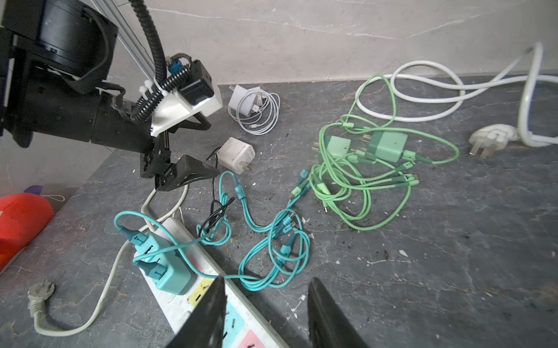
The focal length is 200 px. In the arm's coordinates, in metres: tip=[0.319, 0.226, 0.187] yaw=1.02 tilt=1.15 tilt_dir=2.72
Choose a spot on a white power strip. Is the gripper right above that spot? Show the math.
White power strip: pixel (256, 335)
Spot straight below the gripper: (306, 315)
Offset right in the picture ≈ -0.050 m
Offset up in the picture ≈ -0.018 m
Picture right, in the arm's axes = (cos(yaw), sin(yaw)) = (cos(1.02), sin(1.02)) = (0.523, 0.852)
Picture up, in the arm's axes = (-sin(yaw), cos(yaw)) = (-0.852, 0.523)
Move = offset right × picture right + offset up × picture up = -0.050 × (0.523, 0.852) + (-0.018) × (-0.852, 0.523) = (-0.011, -0.052) m
Goal = tip + move = (0.319, 0.226) + (-0.011, -0.052) = (0.308, 0.174) m
Length of the move = √((-0.011)² + (-0.052)²) = 0.053 m
Lined up (within 0.02 m)? 0.053 ≥ 0.02, so no
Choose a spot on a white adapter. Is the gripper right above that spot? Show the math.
White adapter: pixel (235, 154)
Spot straight below the gripper: (306, 315)
Offset right in the picture ≈ -0.098 m
Offset up in the picture ≈ 0.236 m
Picture right, in the arm's axes = (cos(yaw), sin(yaw)) = (cos(1.02), sin(1.02)) = (0.523, 0.852)
Picture up, in the arm's axes = (-sin(yaw), cos(yaw)) = (-0.852, 0.523)
Move = offset right × picture right + offset up × picture up = -0.098 × (0.523, 0.852) + 0.236 × (-0.852, 0.523) = (-0.252, 0.040) m
Goal = tip + move = (0.319, 0.226) + (-0.252, 0.040) = (0.067, 0.266) m
Length of the move = √((-0.252)² + 0.040²) = 0.255 m
Lined up (within 0.02 m)? 0.255 ≥ 0.02, so no
